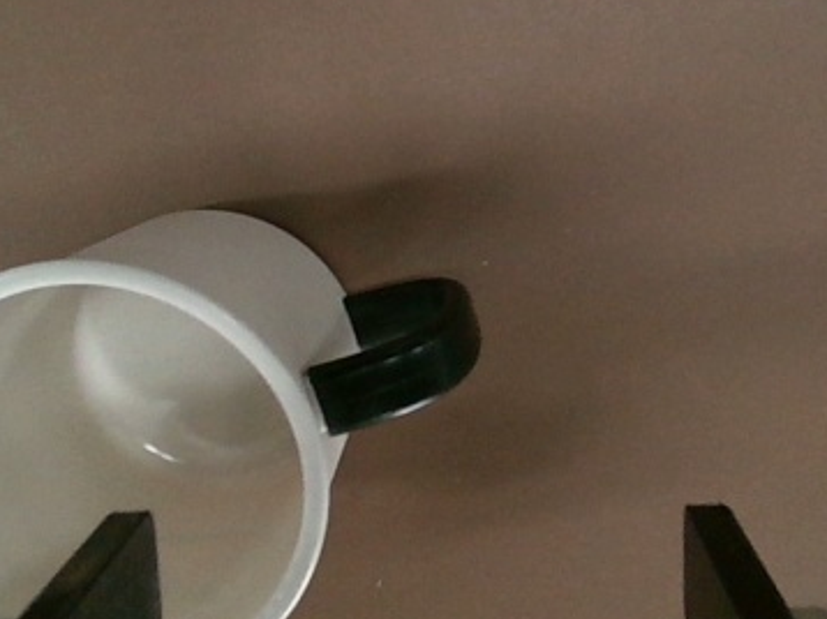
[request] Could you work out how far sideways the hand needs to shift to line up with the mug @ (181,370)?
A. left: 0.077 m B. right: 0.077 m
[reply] A
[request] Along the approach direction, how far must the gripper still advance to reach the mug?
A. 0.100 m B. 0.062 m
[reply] A
